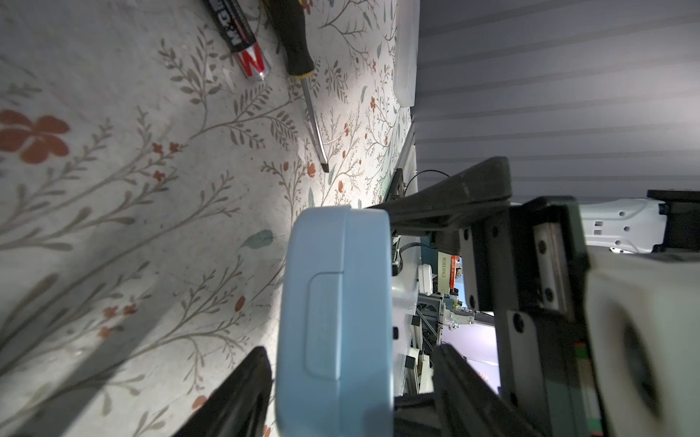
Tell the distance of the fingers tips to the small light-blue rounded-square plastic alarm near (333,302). 3.4cm.
